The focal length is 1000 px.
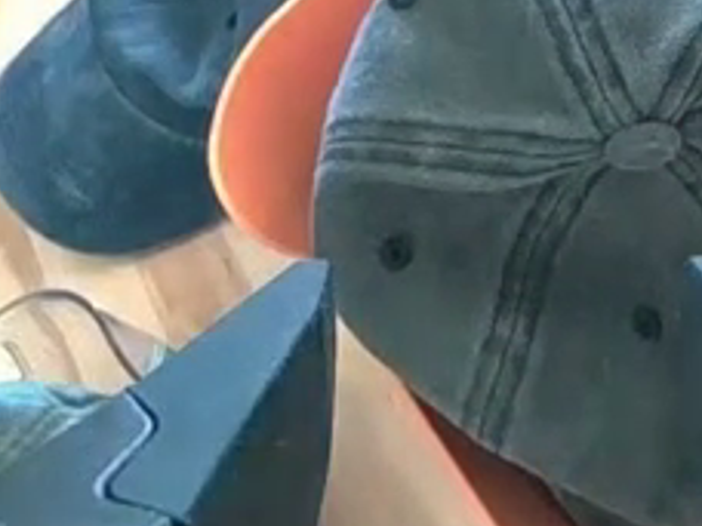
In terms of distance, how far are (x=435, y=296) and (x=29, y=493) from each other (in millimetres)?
161

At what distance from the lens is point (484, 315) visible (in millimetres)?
216

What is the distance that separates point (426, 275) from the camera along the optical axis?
0.220m

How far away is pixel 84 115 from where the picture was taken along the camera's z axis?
43.8 centimetres

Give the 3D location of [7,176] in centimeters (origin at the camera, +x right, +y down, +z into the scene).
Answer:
(-15.4, -4.0, 46.5)

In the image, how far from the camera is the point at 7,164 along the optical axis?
464 millimetres

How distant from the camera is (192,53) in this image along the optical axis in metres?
0.398

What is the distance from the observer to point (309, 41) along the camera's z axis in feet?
0.972

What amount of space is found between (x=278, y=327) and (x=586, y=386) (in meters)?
0.134

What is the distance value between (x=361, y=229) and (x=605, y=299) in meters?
0.055

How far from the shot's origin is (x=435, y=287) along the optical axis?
0.719ft

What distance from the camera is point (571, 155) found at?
207mm

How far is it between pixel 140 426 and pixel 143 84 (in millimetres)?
353

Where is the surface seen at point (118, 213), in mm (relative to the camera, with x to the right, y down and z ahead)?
(-100, -23, 445)

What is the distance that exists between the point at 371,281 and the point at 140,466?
0.159 m

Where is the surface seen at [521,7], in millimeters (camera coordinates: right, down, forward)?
(37, -55, 209)

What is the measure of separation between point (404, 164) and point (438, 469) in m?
0.177

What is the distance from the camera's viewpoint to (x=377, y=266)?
0.222 metres
